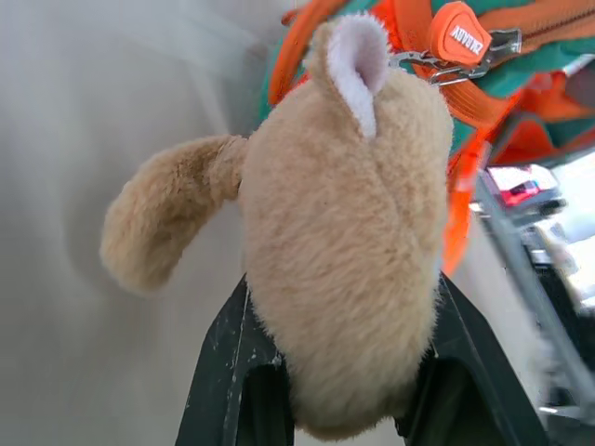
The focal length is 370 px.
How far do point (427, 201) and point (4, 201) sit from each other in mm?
122

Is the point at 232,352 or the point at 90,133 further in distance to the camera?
the point at 90,133

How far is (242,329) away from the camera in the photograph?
64 millimetres

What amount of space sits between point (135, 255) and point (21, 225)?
0.041m

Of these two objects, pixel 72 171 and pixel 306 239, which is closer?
pixel 306 239

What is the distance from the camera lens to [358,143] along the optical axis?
0.061 m

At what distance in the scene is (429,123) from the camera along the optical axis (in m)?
0.067

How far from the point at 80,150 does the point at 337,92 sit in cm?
12.0

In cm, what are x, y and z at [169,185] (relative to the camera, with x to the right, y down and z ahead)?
(-3.5, -1.1, 10.2)

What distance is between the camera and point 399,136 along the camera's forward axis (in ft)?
0.203

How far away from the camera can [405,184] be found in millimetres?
60

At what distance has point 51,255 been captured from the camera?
0.112 m

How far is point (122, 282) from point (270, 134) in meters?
0.066

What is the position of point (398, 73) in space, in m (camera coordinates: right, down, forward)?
(0.019, -0.029, 0.069)

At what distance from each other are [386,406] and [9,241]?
11.2 centimetres

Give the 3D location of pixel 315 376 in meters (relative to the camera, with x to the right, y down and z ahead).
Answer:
(0.003, 0.025, 0.060)

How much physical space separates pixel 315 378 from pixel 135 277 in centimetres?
6.6

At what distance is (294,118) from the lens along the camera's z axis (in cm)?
6.5

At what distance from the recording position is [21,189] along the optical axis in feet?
0.382

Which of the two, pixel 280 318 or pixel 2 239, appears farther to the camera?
pixel 2 239

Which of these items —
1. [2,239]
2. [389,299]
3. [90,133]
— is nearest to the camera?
[389,299]

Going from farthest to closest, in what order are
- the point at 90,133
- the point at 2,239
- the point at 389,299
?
the point at 90,133 → the point at 2,239 → the point at 389,299

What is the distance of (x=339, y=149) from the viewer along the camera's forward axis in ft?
0.198
